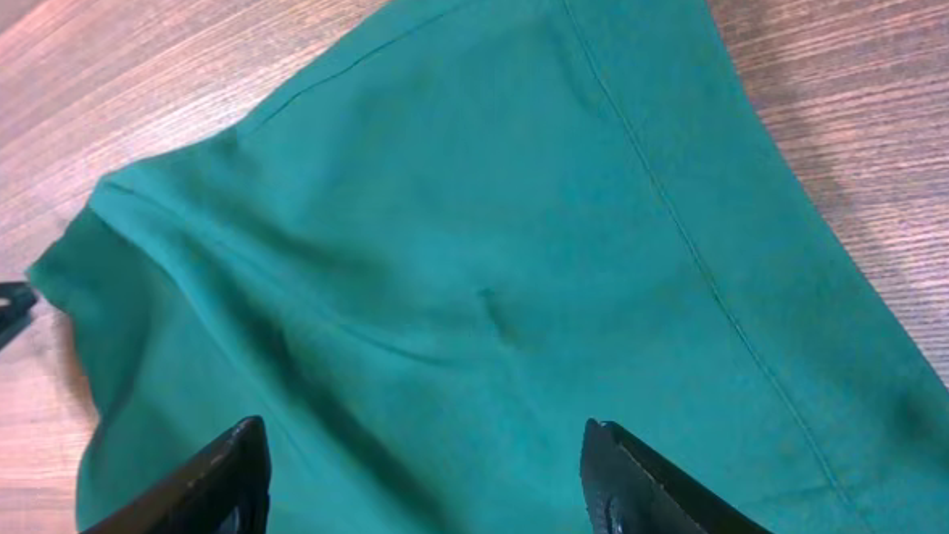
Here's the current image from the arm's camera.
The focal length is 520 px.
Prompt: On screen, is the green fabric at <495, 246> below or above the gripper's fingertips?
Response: Above.

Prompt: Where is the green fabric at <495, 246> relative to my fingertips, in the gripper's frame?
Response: 2.4 cm to the right, 2.2 cm down and 13.8 cm forward.

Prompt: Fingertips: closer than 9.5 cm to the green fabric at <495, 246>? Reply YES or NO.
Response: NO.

